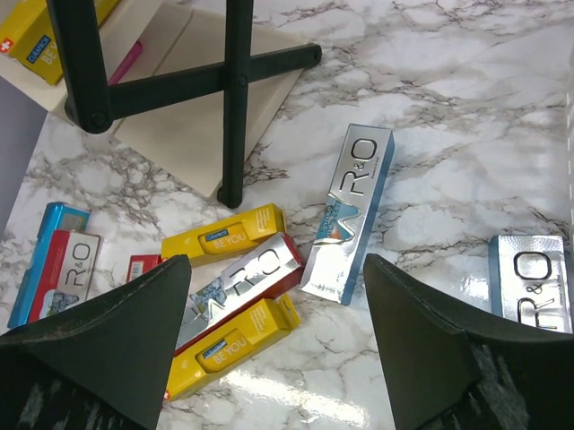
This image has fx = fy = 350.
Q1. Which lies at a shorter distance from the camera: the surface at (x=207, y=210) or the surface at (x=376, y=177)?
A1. the surface at (x=376, y=177)

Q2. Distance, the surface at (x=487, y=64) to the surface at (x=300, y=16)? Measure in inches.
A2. 10.4 inches

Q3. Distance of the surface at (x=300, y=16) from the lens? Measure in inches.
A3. 19.8 inches

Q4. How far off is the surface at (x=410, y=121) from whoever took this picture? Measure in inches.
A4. 15.7 inches

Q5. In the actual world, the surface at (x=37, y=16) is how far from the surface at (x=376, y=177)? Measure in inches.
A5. 11.9 inches

